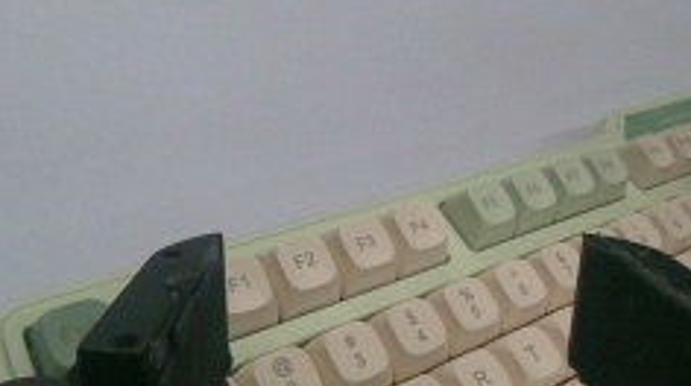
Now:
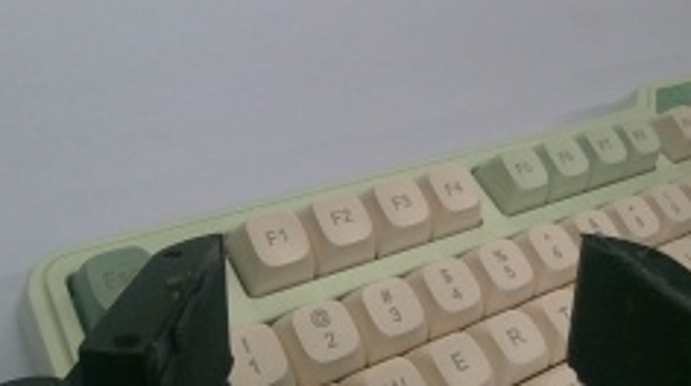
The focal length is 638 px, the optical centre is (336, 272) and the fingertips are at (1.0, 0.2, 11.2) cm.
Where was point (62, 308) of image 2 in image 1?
[19, 361]
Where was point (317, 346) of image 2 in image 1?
out of view
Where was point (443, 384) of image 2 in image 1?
out of view
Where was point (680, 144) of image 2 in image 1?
[648, 172]
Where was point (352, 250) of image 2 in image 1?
[316, 293]
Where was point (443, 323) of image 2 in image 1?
[408, 366]
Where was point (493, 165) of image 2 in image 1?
[459, 200]
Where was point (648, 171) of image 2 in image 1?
[616, 200]
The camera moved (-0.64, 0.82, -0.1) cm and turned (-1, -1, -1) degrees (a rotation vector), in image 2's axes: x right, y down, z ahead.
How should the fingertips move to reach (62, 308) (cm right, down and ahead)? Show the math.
Match in image 1: (19, 361)
Lens distortion: small
Without the rotation = (19, 361) rotated by (1, 1, 1) degrees = (32, 344)
Disparity in y = 344 - 308 = 36 px
Pixels from centre = 344 - 272 = 72 px
Depth = (focal length × move down - pixels from centre × move ahead) / disparity = (638 × 0.82 - 72 × (-0.1)) / 36 = (523.16 - (-7.2)) / 36 = 530.36 / 36 = 14.7 cm
Right of the camera = (x - centre x) × depth / focal length = (62 - 336) × 14.7 / 638 = -6.3 cm
Down from the camera = (y - centre y) × depth / focal length = (308 - 272) × 14.7 / 638 = 0.8 cm
Offset = (right, down, depth) - fingertips = (-6.3, 0.8, 14.7) - (1.0, 0.2, 11.2) = (-7.3, 0.6, 3.5) cm
Between the fingers? no
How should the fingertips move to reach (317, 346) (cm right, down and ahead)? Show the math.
Match in image 1: out of view, so can't triangulate
Estimated depth ≈ 14.2 cm
Right of the camera = (x - centre x) × depth / focal length = (317 - 336) × 14.2 / 638 = -0.4 cm
Down from the camera = (y - centre y) × depth / focal length = (346 - 272) × 14.2 / 638 = 1.6 cm
Offset = (right, down, depth) - fingertips = (-0.4, 1.6, 14.2) - (1.0, 0.2, 11.2) = (-1.4, 1.4, 3.0) cm
Between the fingers? no
